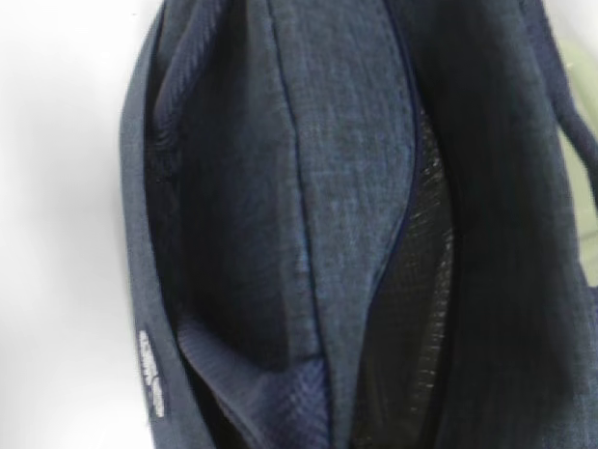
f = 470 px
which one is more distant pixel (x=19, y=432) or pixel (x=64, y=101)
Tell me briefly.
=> Pixel (x=64, y=101) sits farther back.
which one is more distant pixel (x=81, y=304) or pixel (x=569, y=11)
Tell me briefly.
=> Pixel (x=569, y=11) sits farther back.
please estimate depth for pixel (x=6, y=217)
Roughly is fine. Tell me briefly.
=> Around 284 mm.
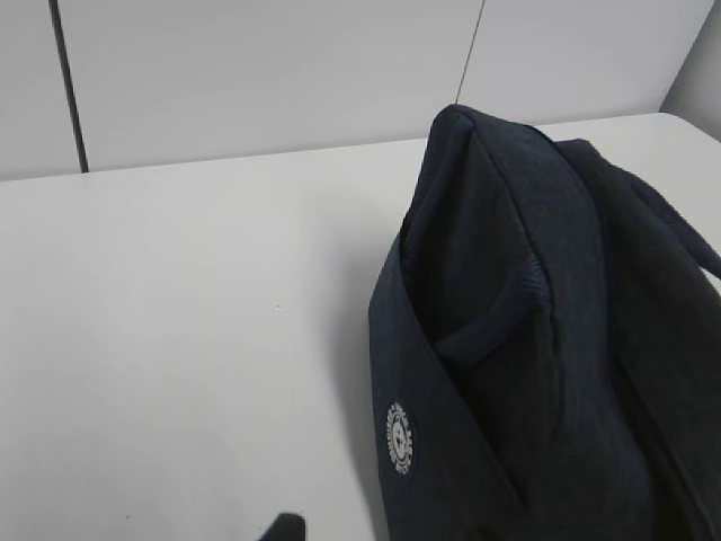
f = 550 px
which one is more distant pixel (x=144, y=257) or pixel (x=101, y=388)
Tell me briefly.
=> Pixel (x=144, y=257) sits farther back.
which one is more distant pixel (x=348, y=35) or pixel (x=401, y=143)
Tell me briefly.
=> Pixel (x=401, y=143) sits farther back.
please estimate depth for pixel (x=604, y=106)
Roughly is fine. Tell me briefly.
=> Around 747 mm.
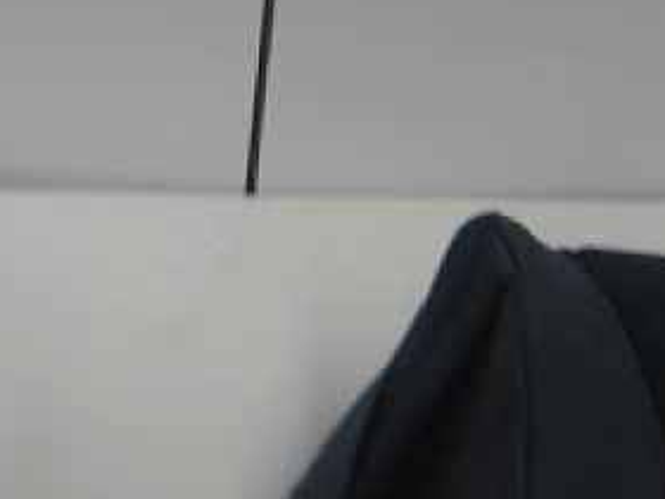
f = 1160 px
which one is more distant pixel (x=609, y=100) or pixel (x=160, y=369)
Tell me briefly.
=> Pixel (x=609, y=100) sits farther back.
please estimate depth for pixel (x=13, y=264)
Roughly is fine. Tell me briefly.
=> Around 582 mm.
